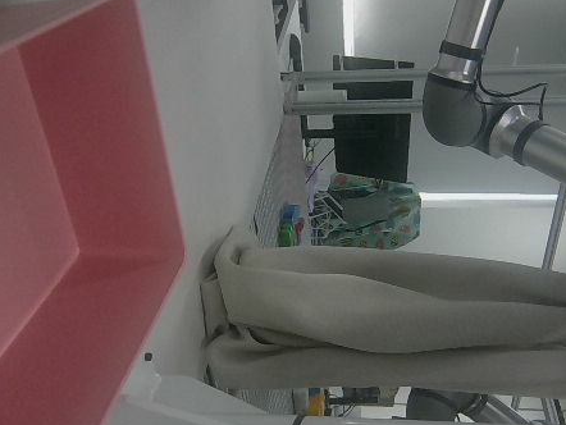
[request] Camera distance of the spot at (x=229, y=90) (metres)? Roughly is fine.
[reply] 1.11 m.
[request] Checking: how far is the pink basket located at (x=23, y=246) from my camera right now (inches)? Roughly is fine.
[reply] 18 in.
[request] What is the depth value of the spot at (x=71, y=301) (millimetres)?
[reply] 494 mm.
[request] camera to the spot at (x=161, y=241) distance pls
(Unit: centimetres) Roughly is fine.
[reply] 54 cm.
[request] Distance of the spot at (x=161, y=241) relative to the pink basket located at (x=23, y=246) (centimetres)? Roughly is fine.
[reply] 12 cm.
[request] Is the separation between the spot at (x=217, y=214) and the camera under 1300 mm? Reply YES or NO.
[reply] YES.
